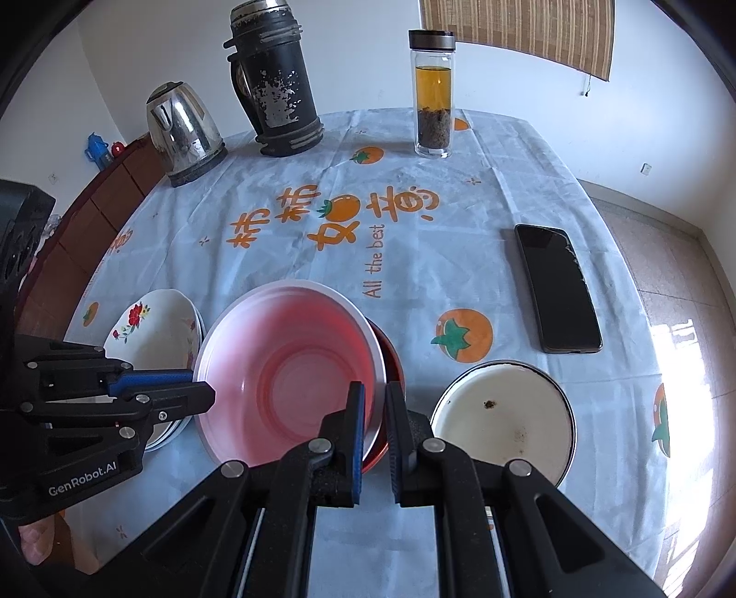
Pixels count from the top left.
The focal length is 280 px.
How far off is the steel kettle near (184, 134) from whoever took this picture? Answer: 16.0 inches
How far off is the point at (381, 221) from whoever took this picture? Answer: 12.6 inches
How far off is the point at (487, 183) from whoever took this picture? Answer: 13.6 inches
